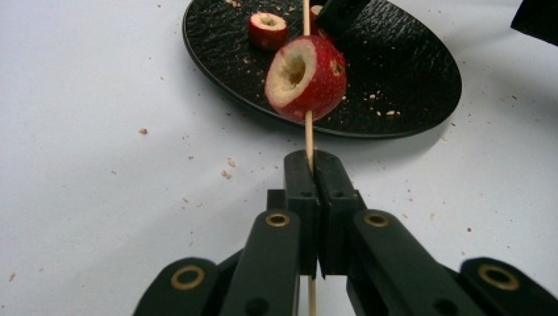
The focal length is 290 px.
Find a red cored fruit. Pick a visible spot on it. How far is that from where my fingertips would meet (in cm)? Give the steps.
Where the fingertips would meet: at (303, 177), depth ≈ 11.4 cm
Red cored fruit: at (307, 75), depth ≈ 8.5 cm
Ahead = object depth − fingertip depth = 8.5 − 11.4 = -2.9 cm
Right of the fingertips ≈ -0.1 cm
Down from the fingertips ≈ -3.2 cm
Straight-line distance = √(ahead² + right² + down²) = √((-2.9)² + (-0.1)² + (-3.2)²) = 4.3 cm
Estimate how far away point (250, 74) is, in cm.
18.5
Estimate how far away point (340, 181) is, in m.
0.083
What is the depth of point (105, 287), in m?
0.112
